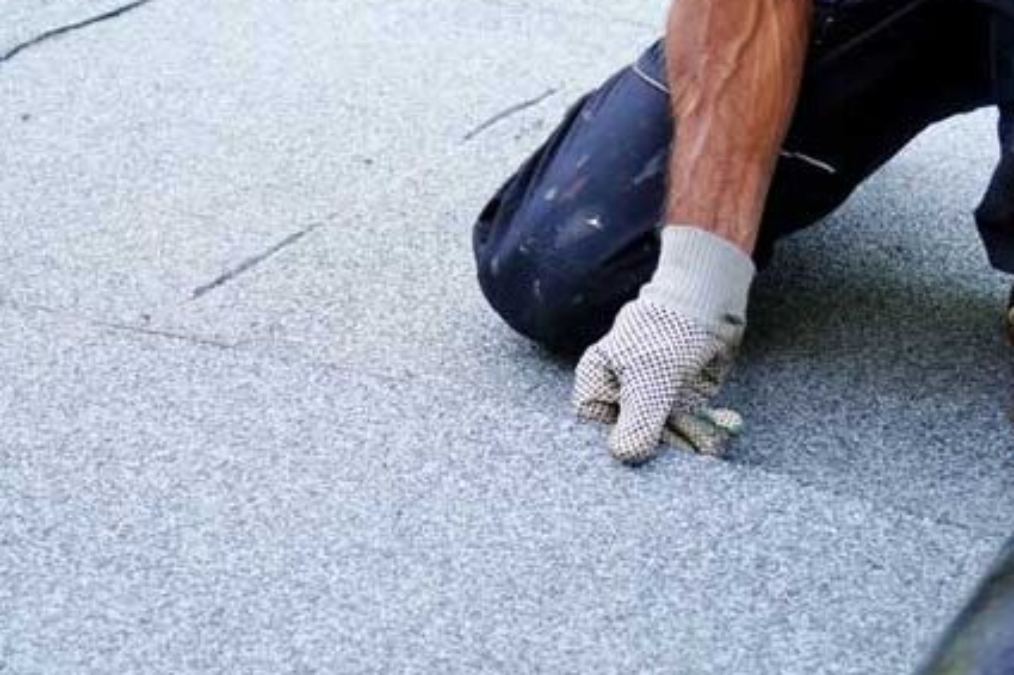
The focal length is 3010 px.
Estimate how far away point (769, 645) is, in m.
1.988
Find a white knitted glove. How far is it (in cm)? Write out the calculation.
Location: (671, 351)
Opposite edges: (626, 461), (719, 237)
Apparent size = √((719 − 626)² + (461 − 237)²) = 243 px
Physical size ≈ 18.0 cm
Distance from the camera = focal length × physical size ÷ apparent size = 3010 × 18.0 ÷ 243 = 223.0 cm
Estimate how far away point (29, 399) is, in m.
2.238
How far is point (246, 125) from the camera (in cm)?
287.5
